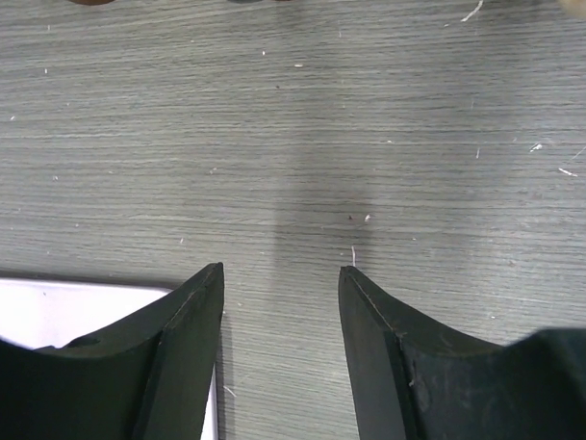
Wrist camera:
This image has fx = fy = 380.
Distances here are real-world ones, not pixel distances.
Determine the distance from the spot at pixel column 233, row 138 to the spot at pixel column 191, row 227. Answer: 60 millimetres
Which of the spot at pixel column 475, row 419 or the spot at pixel column 233, row 138 is the shorter distance from the camera? Answer: the spot at pixel column 475, row 419
distance from camera to the spot at pixel column 447, row 93? Answer: 190 millimetres
Is the distance from the camera to the spot at pixel column 456, row 297 smaller than the distance from the camera to the spot at pixel column 30, row 77? (Y/N) Answer: Y
Tell me how far into the scene the spot at pixel column 191, row 227 sits, measured from the camera. Answer: 231 millimetres
Say whether the spot at pixel column 377, row 193 is located less than 400 millimetres from the camera that shot this. (Y/N) Answer: Y
Roughly how far is the spot at pixel column 456, row 297 from the spot at pixel column 447, row 93 in the actual scene? Answer: 103 millimetres
